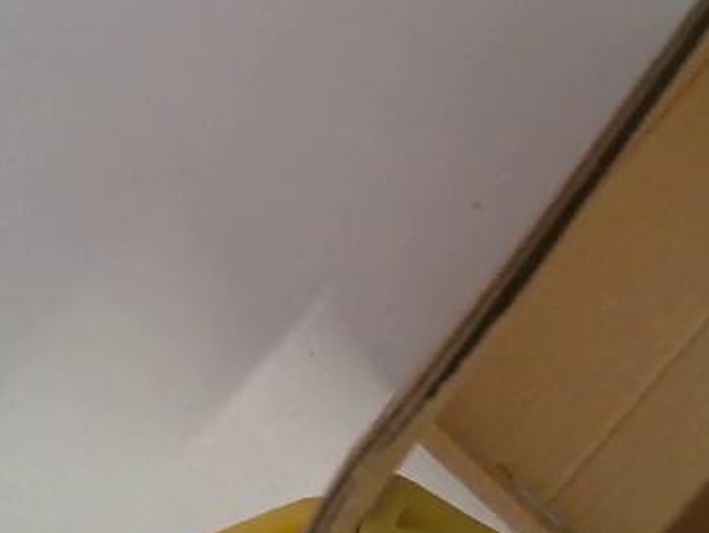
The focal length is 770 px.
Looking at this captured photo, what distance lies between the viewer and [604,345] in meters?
0.213

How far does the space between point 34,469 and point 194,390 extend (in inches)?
1.97

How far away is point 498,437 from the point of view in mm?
213

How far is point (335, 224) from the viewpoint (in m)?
0.215

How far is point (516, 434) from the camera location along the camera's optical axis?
213mm

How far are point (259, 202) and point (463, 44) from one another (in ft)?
0.239

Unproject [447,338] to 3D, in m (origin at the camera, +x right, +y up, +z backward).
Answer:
(0.026, -0.020, -0.214)

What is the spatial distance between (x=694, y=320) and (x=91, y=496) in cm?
17.4

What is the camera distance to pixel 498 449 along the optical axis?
212 millimetres

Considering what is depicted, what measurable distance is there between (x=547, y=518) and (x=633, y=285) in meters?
0.068

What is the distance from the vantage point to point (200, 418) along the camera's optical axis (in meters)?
0.213

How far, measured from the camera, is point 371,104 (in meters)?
0.215

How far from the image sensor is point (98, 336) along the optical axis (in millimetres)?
213

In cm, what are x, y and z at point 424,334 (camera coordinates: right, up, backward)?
(1.9, -1.9, -21.4)

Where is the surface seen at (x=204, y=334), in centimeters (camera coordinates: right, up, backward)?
(-4.2, -1.9, -21.4)

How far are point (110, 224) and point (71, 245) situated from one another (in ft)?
0.041

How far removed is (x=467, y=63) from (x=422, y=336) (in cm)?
7.7

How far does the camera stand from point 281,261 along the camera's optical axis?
214 mm
